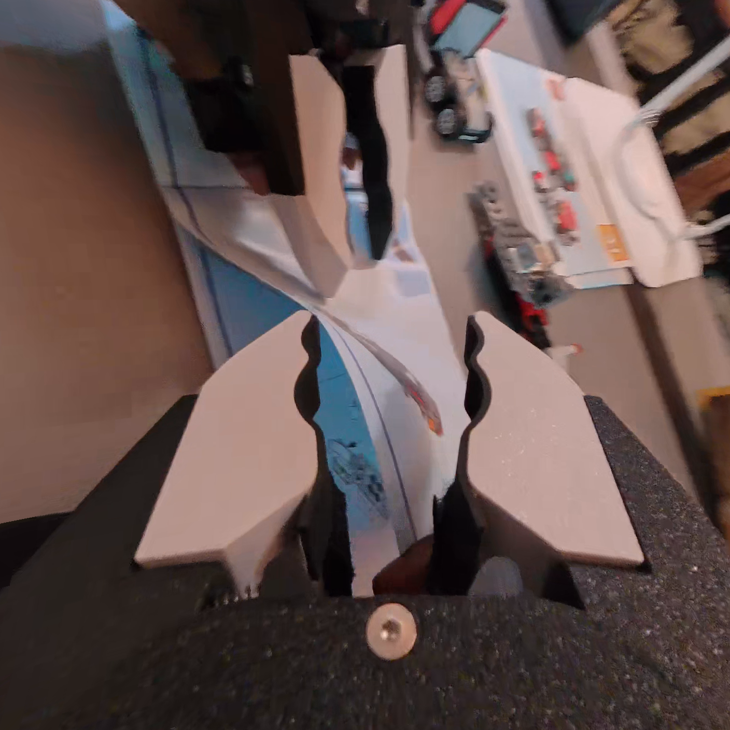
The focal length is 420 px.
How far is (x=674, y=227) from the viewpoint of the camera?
16.63 inches

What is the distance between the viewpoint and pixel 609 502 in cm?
6.8

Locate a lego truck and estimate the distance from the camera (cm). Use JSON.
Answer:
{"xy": [462, 28], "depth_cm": 25.0}

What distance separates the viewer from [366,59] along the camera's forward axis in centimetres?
15.9

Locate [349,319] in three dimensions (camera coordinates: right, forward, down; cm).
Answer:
(-0.7, 20.4, -2.3)

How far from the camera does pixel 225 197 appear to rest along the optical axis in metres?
0.19

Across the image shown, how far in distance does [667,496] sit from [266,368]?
0.278 ft

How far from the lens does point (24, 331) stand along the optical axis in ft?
0.47

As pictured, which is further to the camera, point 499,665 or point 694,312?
point 694,312

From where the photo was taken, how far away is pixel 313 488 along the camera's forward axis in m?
0.07

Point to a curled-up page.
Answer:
(386, 346)

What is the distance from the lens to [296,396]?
95 millimetres

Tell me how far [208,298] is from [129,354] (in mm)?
35

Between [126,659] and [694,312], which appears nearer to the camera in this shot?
[126,659]

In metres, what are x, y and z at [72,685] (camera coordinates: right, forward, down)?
(-0.033, 0.053, 0.037)

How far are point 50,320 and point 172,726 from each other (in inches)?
5.61

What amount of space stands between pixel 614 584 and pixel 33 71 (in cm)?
23.6

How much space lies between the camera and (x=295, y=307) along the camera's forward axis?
0.19 m
